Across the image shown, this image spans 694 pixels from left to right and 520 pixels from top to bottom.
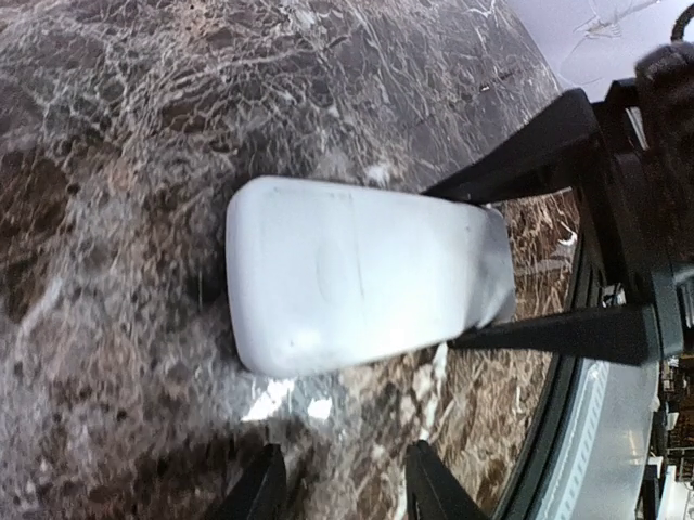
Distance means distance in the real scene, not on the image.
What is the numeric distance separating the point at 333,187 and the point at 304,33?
0.085 metres

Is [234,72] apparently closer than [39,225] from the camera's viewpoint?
No

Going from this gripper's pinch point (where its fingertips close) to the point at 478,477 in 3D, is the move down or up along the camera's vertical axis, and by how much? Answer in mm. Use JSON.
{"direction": "down", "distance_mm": 50}

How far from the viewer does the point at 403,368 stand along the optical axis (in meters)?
0.134

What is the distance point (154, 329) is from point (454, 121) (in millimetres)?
185

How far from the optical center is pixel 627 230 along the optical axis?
10.0 centimetres

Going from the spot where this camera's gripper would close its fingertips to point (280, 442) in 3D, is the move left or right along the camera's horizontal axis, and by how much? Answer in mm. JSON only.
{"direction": "left", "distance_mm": 19}

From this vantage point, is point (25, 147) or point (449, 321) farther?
point (449, 321)

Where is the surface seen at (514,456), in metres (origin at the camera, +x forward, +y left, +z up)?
(0.171, -0.098, -0.108)

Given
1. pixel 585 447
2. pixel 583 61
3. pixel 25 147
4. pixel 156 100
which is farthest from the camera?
pixel 583 61

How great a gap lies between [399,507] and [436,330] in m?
0.071

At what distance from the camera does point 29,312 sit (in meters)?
0.068

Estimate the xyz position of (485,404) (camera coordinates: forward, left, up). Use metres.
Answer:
(0.161, -0.071, -0.069)

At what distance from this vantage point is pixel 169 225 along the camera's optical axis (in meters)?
0.095

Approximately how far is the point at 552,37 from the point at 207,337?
605 millimetres

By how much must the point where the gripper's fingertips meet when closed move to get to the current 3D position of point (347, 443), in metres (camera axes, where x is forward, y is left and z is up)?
(0.021, -0.001, -0.006)

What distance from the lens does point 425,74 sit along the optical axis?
19.0 centimetres

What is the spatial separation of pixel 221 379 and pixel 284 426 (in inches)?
0.95

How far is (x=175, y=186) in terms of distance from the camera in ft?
0.319

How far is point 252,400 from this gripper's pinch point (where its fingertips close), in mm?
31

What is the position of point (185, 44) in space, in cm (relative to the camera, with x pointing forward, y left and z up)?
(10.6, 5.3, 7.5)

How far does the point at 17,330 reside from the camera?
0.065m

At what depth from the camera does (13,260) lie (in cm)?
6.7

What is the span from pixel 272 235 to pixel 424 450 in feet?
0.218

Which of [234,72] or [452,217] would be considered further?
[452,217]

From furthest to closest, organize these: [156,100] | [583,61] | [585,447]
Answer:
[583,61] → [585,447] → [156,100]

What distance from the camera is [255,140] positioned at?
4.58 inches
